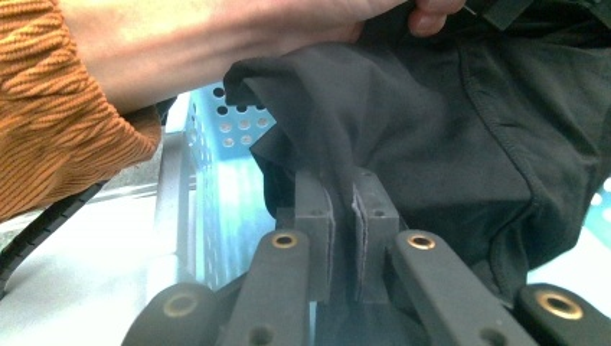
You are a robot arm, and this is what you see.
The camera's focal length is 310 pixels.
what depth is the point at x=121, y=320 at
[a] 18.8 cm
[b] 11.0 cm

[a] 18.8 cm

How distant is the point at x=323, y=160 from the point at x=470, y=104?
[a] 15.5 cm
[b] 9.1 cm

[b] 9.1 cm

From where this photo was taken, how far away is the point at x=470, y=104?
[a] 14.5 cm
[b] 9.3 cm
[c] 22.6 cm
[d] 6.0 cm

[a] 14.5 cm

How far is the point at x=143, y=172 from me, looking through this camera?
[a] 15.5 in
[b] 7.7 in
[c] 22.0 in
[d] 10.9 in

[d] 10.9 in

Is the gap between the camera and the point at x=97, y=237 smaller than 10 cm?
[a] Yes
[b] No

[b] No

